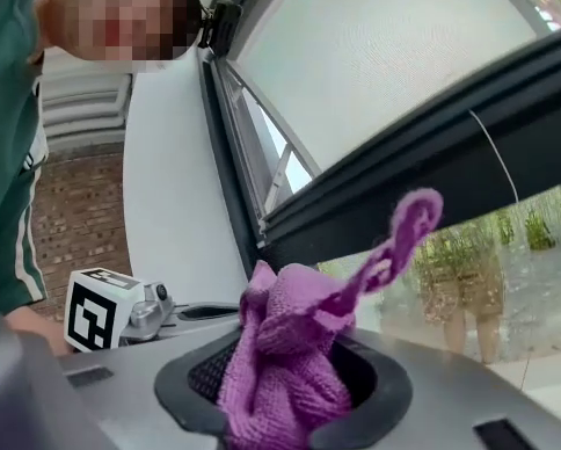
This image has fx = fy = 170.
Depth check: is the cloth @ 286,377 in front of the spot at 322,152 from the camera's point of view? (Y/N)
Y
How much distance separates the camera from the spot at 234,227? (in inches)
16.7 inches, roughly.
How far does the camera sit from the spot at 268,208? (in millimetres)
I'd say 416 millimetres.
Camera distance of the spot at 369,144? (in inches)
It's 7.5 inches away.
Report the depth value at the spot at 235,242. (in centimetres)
It's about 41.8 centimetres away.
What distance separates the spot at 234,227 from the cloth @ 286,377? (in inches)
Just about 15.2 inches.
